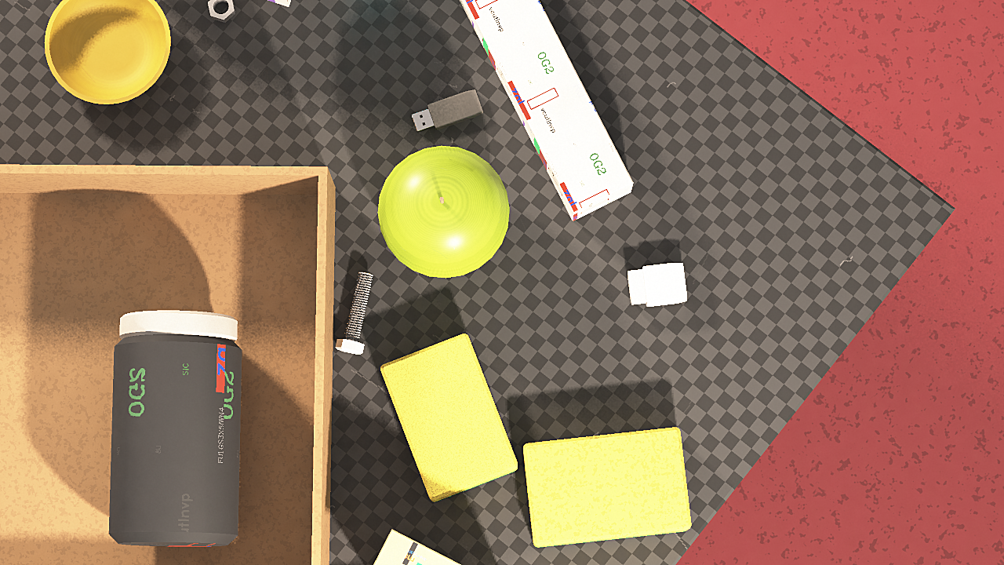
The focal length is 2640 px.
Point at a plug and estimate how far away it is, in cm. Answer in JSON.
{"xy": [657, 285], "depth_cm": 170.3}
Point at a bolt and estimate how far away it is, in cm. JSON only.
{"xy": [356, 316], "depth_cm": 170.5}
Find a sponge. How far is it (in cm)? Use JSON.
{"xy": [449, 417], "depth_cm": 167.8}
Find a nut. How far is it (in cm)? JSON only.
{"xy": [221, 16], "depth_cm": 173.6}
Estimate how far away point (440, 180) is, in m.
1.65
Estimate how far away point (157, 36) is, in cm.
173.2
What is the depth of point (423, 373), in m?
1.68
